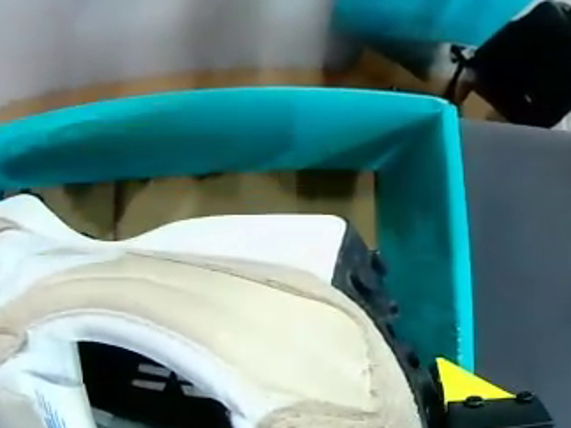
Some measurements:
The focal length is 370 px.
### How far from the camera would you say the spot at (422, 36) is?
84.6 centimeters

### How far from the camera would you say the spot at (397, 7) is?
73.5 centimeters

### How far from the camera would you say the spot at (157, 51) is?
86.2 centimeters

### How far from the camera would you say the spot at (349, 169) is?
27.8 centimeters

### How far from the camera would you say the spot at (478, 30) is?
78.4 centimeters

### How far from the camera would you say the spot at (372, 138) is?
20.1 centimeters

